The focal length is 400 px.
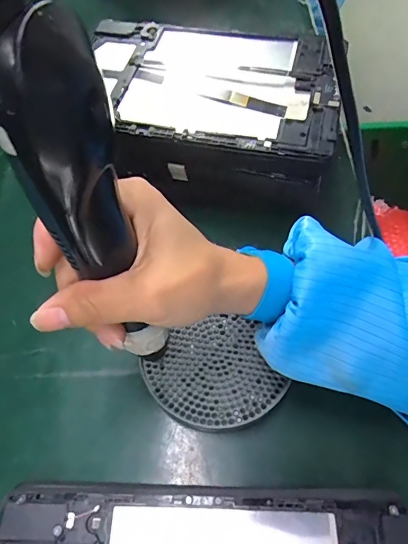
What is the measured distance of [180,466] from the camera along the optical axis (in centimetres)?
27.6

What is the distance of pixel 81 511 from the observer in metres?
0.242

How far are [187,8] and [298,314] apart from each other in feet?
1.693

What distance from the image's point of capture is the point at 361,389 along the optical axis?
0.244 metres

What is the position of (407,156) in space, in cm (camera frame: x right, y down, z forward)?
(31.0, -17.7, 61.8)

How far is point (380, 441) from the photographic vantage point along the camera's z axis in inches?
11.02

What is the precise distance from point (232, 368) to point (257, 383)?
0.069 feet

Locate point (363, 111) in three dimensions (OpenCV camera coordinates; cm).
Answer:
(46.0, -46.2, 116.5)

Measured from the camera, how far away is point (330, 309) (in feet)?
0.761

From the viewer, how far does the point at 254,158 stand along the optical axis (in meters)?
0.320

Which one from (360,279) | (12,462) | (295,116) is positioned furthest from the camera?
(295,116)

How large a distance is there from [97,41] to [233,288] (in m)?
0.316

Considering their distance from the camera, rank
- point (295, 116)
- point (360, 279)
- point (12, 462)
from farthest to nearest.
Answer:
1. point (295, 116)
2. point (12, 462)
3. point (360, 279)

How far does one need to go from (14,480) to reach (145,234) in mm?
199

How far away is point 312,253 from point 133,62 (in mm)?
264

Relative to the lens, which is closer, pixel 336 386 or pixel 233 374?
pixel 336 386

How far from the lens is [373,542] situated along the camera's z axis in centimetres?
22.8

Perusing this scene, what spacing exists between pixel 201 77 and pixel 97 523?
0.358 meters

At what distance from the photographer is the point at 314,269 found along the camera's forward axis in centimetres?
22.0

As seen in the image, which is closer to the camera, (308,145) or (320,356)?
(320,356)

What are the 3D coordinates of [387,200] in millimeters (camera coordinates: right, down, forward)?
(317, -124, 699)

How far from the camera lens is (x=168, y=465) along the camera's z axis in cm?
27.7
